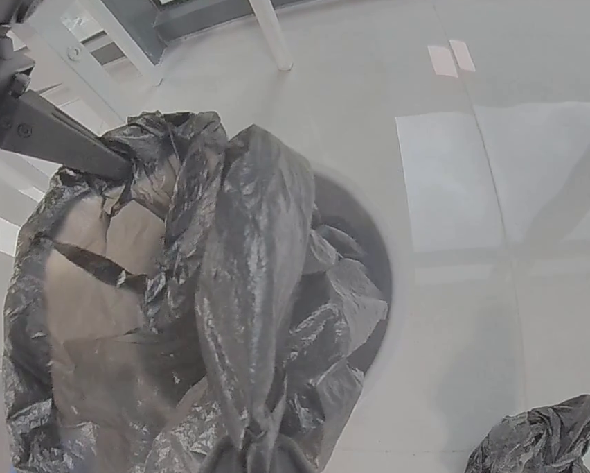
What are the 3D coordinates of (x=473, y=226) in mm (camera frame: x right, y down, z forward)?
(244, -15, 469)

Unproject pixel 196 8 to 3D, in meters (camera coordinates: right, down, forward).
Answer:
(-0.229, -0.563, 0.779)

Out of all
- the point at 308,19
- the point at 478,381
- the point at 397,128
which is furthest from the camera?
the point at 308,19

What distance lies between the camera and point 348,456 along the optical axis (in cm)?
40.3

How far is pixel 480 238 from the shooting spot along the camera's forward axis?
0.462m

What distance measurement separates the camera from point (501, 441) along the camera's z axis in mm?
291

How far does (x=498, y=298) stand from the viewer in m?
0.430

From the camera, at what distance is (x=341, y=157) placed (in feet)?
1.815

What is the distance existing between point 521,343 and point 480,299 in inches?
3.02

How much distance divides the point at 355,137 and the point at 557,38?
434 mm

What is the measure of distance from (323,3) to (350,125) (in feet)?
1.287

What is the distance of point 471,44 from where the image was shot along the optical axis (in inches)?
22.66

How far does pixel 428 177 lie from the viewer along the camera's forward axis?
508 mm

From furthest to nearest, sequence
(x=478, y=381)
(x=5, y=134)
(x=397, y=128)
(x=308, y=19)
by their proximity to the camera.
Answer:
1. (x=308, y=19)
2. (x=397, y=128)
3. (x=478, y=381)
4. (x=5, y=134)

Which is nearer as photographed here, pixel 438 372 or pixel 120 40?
pixel 438 372

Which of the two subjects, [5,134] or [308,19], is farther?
[308,19]

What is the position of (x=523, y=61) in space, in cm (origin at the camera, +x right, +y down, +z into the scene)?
(39.5, -29.7, 53.1)

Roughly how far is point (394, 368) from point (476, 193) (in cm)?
26.2

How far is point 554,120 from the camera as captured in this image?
48.0 cm

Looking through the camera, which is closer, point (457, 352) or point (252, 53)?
point (457, 352)

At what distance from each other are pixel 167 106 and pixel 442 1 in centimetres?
62.6

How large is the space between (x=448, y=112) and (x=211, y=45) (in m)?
0.572

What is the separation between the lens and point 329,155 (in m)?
0.561
